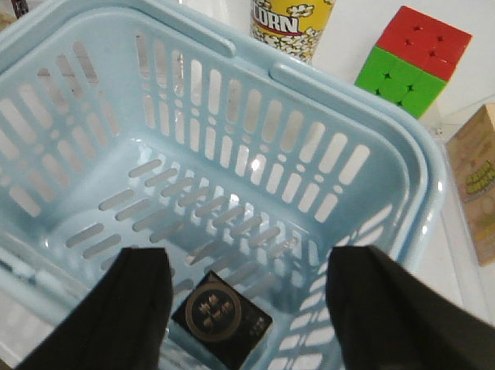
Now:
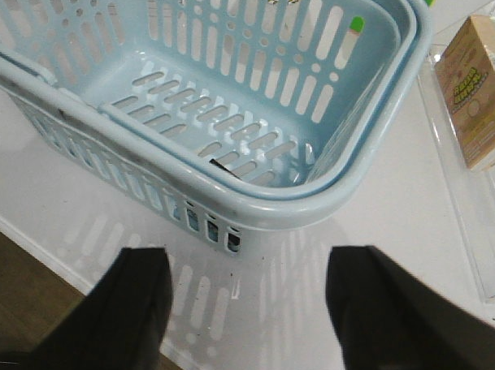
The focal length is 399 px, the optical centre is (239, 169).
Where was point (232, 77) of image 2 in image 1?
[232, 170]
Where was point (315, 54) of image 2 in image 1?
[318, 167]
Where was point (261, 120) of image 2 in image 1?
[262, 213]
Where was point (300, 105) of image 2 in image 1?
[303, 205]
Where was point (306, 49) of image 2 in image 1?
[309, 162]
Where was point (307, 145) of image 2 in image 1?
[311, 242]
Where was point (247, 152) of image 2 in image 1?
[247, 251]
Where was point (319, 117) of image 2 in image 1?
[324, 218]
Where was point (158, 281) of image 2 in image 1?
on the gripper
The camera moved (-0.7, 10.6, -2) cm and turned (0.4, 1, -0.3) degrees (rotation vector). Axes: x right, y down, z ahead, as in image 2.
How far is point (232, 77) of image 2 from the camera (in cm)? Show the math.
Match in image 1: (232, 170)
Lens distortion: small
Without the rotation = (232, 170) rotated by (-0.4, -1, 0.3) degrees = (225, 173)
Shift in y = 173 - 77 = 96 px
Pixels from centre = 173 - 169 = 4 px
Depth = (focal length × move down - pixels from centre × move ahead) / shift = (399 × 10.6 - 4 × (-2)) / 96 = (4229.4 - (-8)) / 96 = 4237.4 / 96 = 44.1 cm
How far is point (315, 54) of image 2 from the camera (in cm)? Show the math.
Match in image 1: (318, 167)
Lens distortion: small
Without the rotation = (318, 167) rotated by (-0.4, -1, 0.3) degrees = (311, 170)
Shift in y = 170 - 54 = 116 px
Pixels from centre = 170 - 169 = 1 px
Depth = (focal length × move down - pixels from centre × move ahead) / shift = (399 × 10.6 - 1 × (-2)) / 116 = (4229.4 - (-2)) / 116 = 4231.4 / 116 = 36.5 cm
